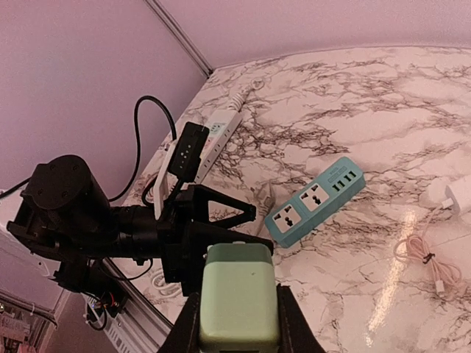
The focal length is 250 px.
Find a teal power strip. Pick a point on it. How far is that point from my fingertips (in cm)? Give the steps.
Where the fingertips would meet: at (232, 303), depth ≈ 9.4 cm
Teal power strip: at (334, 187), depth ≈ 33.5 cm
Ahead = object depth − fingertip depth = 33.5 − 9.4 = 24.1 cm
Right of the fingertips ≈ 14.5 cm
Down from the fingertips ≈ -3.3 cm
Total distance = √(ahead² + right² + down²) = √(24.1² + 14.5² + (-3.3)²) = 28.3 cm
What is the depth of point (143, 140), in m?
0.780
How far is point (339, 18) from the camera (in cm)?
49.7
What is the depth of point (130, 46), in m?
0.699
